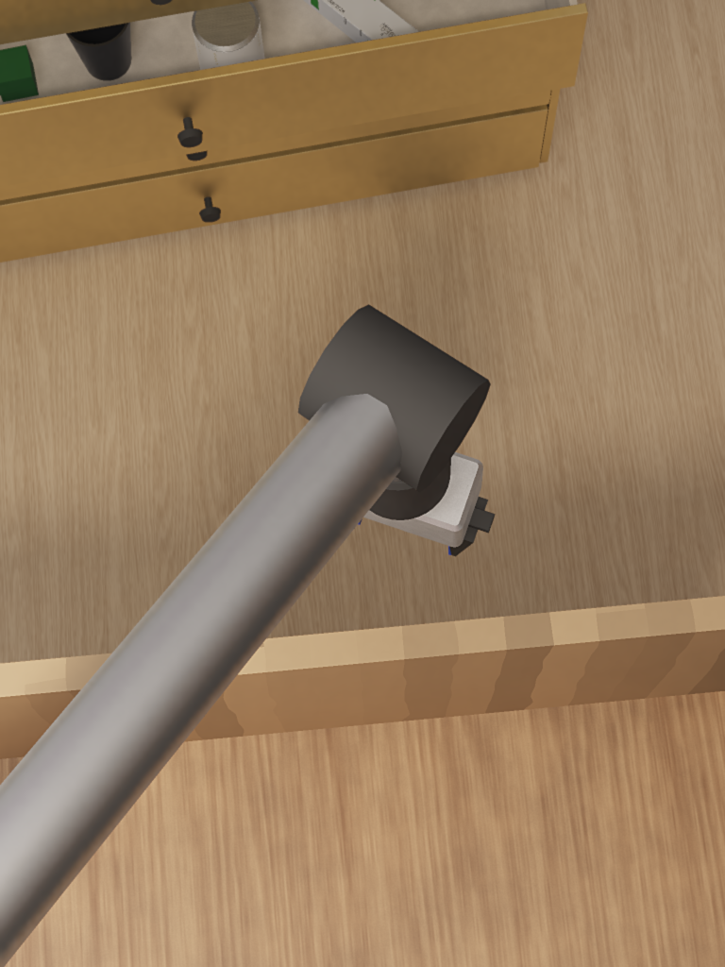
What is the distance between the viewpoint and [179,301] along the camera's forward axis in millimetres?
2373

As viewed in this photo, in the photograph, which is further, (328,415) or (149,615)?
(328,415)

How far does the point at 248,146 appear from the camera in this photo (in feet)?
7.245

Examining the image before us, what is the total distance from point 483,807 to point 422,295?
1215mm

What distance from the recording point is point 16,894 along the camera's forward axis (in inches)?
29.49

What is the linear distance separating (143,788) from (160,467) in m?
1.526

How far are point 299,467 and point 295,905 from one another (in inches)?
18.68

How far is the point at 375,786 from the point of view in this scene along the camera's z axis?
125.5 centimetres

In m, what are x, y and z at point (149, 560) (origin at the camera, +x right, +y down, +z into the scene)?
(-0.266, 0.096, 2.270)

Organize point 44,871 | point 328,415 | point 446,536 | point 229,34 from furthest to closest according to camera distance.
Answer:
point 229,34 → point 446,536 → point 328,415 → point 44,871

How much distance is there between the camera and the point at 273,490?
33.64 inches

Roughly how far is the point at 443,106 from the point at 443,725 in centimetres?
98.5

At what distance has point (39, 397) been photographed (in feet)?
7.668

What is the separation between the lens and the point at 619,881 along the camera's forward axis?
4.047 ft

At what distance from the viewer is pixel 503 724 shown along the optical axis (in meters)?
1.267

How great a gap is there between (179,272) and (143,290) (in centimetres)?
5.3

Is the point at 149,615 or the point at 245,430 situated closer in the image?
the point at 149,615

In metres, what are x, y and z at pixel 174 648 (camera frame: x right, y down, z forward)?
(-0.084, 0.073, 0.806)

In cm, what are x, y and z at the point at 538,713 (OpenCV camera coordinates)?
(12.3, 16.1, 126.8)

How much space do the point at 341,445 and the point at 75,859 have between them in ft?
0.762

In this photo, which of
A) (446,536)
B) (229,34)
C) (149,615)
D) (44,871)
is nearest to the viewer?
(44,871)

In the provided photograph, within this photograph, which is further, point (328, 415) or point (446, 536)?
point (446, 536)

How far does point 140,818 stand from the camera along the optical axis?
125.2cm
